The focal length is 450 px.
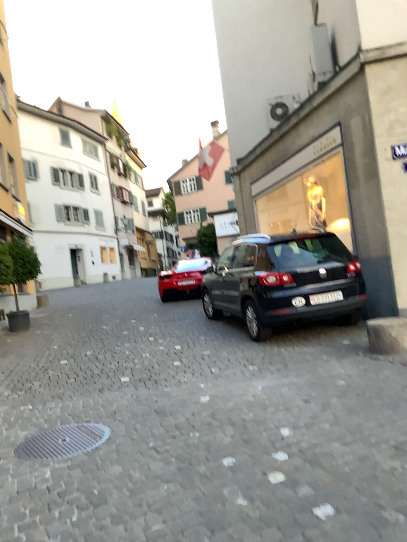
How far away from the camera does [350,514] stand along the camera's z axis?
7.50 feet

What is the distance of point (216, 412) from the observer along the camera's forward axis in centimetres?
390

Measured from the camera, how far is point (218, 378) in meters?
4.98

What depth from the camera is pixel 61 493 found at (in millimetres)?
2703

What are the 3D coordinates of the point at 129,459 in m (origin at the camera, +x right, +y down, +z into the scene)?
(-0.51, 1.35, 3.09)

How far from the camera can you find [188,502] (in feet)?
8.20

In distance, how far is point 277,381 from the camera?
4797mm

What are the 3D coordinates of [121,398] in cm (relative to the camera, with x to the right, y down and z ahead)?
(-83, 135, 453)

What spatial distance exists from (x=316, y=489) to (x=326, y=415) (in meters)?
1.24

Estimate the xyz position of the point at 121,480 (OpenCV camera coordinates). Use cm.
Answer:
(-51, 136, 281)

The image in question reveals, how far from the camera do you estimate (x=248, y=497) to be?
2.50m

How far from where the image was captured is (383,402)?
156 inches

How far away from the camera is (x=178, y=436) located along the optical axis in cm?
343

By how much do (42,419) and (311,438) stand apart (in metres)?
2.44
